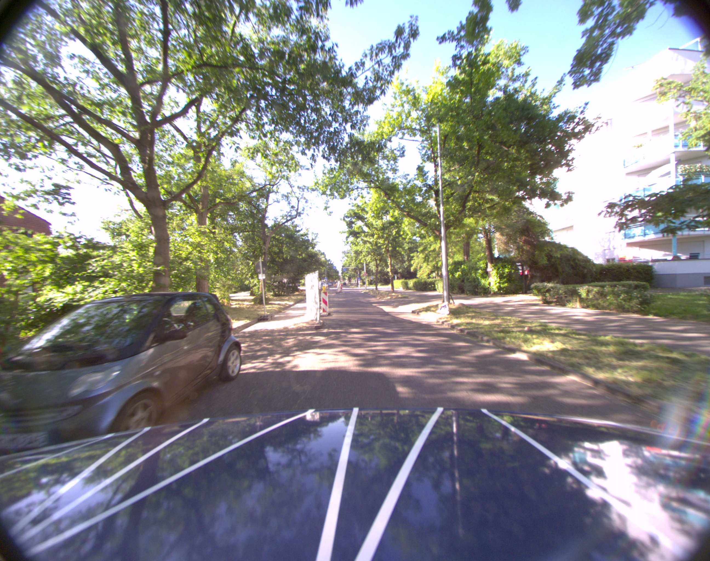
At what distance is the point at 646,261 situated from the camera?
19.3 meters

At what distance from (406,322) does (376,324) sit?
1294 millimetres

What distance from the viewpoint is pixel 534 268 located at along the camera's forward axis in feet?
55.7

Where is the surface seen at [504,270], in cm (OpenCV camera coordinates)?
(1015, -86, 1712)

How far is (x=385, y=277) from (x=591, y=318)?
68.7 metres

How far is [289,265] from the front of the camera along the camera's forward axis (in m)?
29.9

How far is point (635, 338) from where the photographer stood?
6134mm

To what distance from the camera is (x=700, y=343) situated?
5.51 metres

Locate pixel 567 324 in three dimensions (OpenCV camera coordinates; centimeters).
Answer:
(700, 137, 828)

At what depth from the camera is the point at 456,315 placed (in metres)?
10.7

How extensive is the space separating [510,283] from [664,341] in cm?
1201

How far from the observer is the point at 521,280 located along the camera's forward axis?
17.1m

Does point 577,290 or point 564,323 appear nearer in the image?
point 564,323

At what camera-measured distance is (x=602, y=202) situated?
21874 mm

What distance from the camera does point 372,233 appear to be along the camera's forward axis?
83.7 ft

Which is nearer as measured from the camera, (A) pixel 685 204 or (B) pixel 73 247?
(B) pixel 73 247

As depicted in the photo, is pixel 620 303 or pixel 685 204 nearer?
pixel 685 204

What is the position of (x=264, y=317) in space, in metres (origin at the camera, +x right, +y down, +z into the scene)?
(-4.67, 1.72, 12.62)

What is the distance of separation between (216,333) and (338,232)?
23.2 meters

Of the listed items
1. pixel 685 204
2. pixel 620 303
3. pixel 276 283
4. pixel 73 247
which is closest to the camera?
pixel 73 247

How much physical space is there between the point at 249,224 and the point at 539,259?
889 inches

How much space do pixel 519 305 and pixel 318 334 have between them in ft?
37.1

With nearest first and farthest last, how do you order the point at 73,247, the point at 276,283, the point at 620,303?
1. the point at 73,247
2. the point at 620,303
3. the point at 276,283
